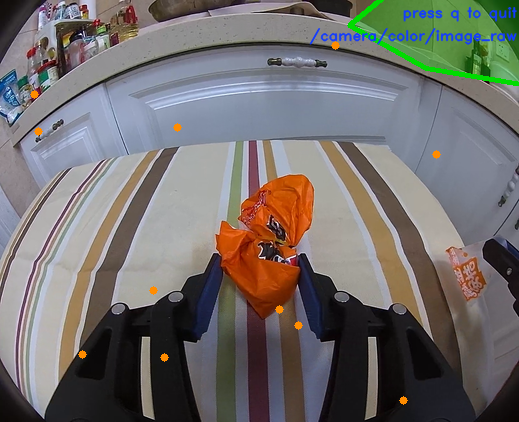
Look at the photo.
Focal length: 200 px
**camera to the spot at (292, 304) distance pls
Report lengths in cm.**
12.5 cm

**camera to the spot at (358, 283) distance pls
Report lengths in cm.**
13.1 cm

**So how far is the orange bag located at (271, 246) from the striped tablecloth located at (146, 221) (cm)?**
14.7 cm

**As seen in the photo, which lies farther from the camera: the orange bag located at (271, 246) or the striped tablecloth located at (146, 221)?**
the striped tablecloth

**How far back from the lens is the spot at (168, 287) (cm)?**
13.5 cm

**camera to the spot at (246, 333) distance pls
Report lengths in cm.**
11.2 cm

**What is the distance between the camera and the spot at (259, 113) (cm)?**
38.3 cm

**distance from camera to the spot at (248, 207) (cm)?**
13.5 cm

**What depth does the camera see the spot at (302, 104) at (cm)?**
38.3 cm

